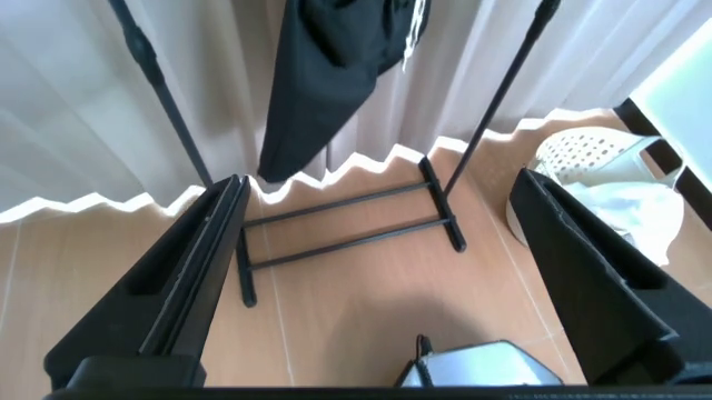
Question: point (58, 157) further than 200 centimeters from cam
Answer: no

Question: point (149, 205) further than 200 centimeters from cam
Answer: no

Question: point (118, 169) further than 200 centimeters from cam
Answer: no

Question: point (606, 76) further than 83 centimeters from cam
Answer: yes

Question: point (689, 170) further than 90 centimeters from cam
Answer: yes

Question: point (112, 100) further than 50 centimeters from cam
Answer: yes

